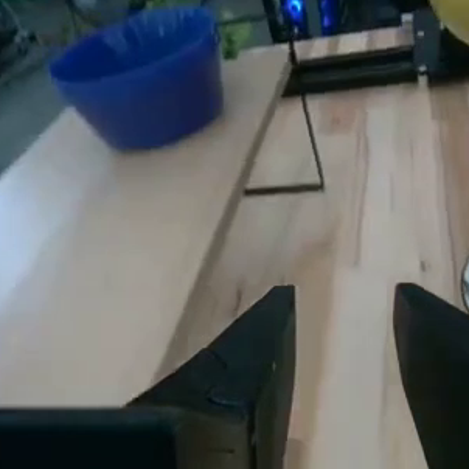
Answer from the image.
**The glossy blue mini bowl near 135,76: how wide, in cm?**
10.3 cm

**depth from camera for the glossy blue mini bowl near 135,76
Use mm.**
305 mm

